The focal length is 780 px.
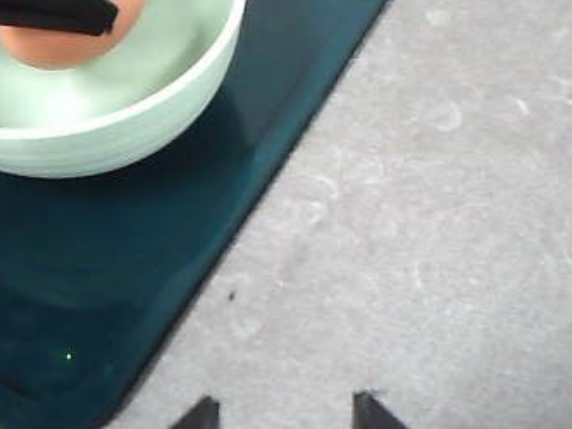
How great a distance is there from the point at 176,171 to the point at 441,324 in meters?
0.11

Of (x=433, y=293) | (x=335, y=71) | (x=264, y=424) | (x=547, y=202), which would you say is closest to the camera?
(x=264, y=424)

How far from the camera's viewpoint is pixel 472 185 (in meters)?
0.30

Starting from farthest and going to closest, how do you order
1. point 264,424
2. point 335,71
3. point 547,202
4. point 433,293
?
point 335,71
point 547,202
point 433,293
point 264,424

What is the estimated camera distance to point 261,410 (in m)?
0.25

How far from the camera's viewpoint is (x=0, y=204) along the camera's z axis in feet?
0.95

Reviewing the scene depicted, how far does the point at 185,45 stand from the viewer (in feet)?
1.00

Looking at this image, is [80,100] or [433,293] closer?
[433,293]

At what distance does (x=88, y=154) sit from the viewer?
24.4 cm

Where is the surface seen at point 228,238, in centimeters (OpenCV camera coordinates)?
(-2.1, 0.9, 28.3)

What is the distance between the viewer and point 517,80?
1.079 ft

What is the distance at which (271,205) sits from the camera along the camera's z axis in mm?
295

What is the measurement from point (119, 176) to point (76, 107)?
0.04 m

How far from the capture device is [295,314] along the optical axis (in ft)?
0.89

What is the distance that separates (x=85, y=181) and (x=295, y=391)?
0.371 feet

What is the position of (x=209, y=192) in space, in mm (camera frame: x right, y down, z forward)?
(-29, -8, 293)

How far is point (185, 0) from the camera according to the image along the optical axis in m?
0.30

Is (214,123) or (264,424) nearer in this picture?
(264,424)

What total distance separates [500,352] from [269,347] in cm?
7.8

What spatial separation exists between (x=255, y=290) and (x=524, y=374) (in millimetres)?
96

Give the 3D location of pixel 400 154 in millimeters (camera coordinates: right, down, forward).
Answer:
(45, -24, 308)

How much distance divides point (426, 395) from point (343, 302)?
0.140ft

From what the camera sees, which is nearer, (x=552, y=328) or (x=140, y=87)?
(x=552, y=328)
